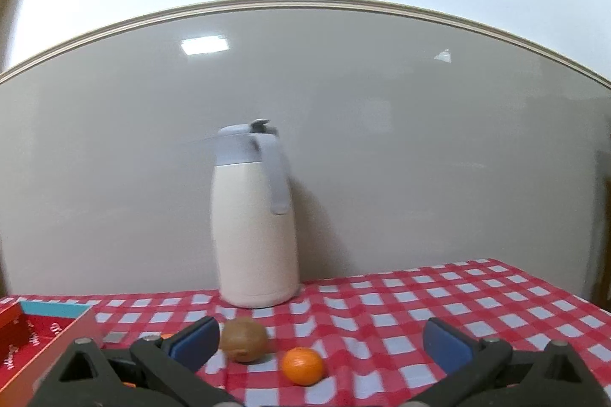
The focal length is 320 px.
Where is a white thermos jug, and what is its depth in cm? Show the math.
Location: (253, 222)
Edge pixels: (240, 124), (262, 307)
Span in the image = √((262 - 240)² + (307 - 124)²) = 184 px
Actual span ≈ 25.4 cm
Depth = focal length · actual span / span in the image = 320 · 25.4 / 184 = 44.2 cm
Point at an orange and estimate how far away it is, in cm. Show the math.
Location: (303, 366)
Edge pixels: (281, 366), (324, 366)
Span in the image = 324 - 281 = 43 px
Actual span ≈ 3.8 cm
Depth = focal length · actual span / span in the image = 320 · 3.8 / 43 = 28.3 cm
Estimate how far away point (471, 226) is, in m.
0.612
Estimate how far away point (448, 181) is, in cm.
58.4
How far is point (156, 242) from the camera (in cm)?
52.4
